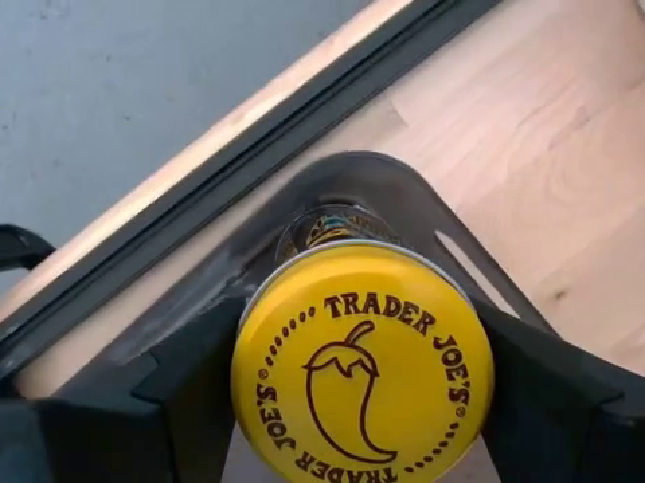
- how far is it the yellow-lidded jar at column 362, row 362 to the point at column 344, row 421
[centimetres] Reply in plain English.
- Best guess: 1.1 centimeters.
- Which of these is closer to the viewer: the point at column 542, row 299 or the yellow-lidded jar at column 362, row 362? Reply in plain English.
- It's the yellow-lidded jar at column 362, row 362.
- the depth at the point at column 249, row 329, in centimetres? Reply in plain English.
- About 7.5 centimeters.
